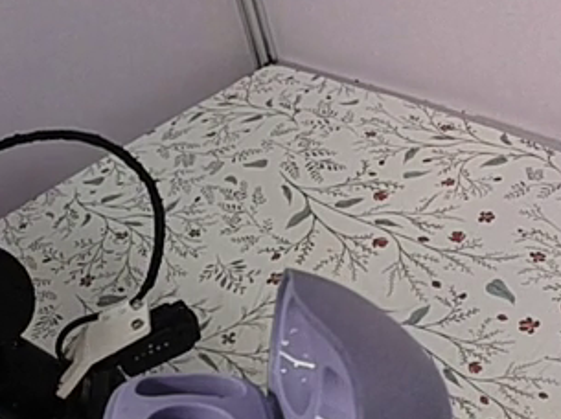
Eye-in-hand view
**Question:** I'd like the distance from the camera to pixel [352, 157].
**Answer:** ~72.7 cm

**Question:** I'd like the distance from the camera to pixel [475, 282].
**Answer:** ~52.6 cm

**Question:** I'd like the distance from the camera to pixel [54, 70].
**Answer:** ~83.1 cm

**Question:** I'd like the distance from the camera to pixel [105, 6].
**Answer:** ~84.9 cm

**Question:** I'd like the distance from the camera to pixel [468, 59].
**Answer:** ~72.0 cm

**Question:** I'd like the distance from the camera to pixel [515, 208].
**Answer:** ~58.8 cm

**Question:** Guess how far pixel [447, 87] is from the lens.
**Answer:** ~76.7 cm

